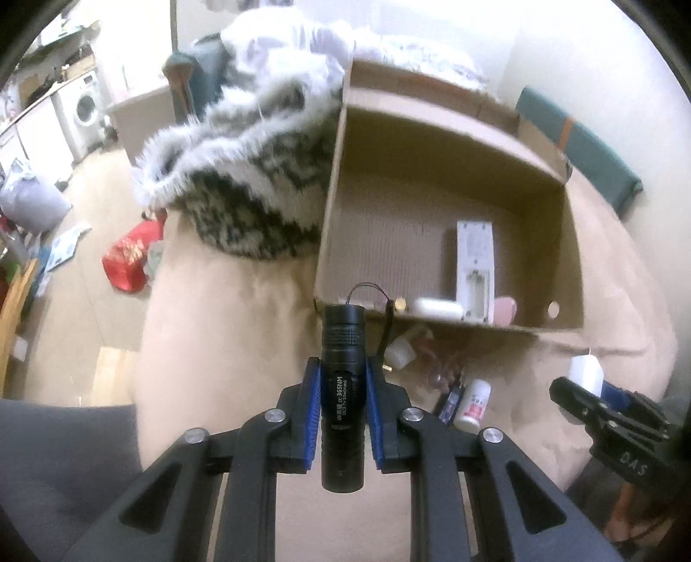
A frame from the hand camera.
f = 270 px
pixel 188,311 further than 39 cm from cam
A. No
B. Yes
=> A.
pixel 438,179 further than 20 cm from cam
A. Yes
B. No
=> A.
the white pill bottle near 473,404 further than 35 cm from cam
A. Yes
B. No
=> B.
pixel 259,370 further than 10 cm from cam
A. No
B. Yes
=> B.
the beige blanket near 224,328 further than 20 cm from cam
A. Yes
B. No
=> A.
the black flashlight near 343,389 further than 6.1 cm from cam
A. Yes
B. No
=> A.
